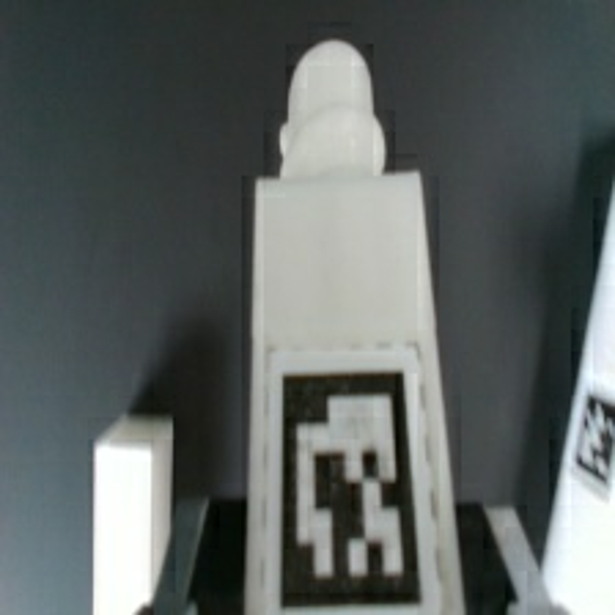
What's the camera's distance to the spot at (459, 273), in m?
approx. 0.20m
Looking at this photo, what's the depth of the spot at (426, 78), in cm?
approx. 19cm
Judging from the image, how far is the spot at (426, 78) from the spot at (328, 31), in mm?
approx. 45mm
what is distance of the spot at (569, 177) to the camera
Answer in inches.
approx. 8in
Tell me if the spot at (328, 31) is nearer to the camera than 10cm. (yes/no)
no
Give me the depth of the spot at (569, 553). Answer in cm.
approx. 19cm
